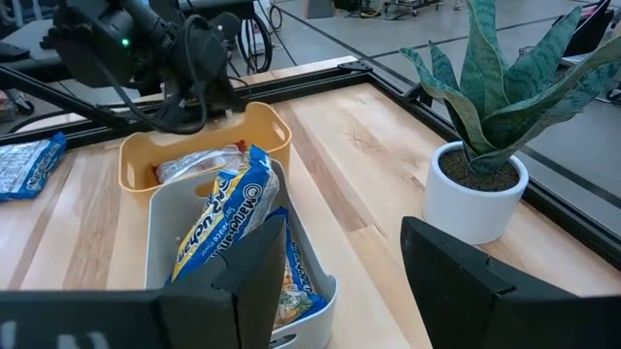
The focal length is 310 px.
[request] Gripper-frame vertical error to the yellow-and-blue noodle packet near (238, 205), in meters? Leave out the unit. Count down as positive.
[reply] 0.058
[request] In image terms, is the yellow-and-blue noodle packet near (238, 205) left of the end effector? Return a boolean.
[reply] true
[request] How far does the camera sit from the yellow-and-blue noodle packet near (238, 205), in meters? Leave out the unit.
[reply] 0.261
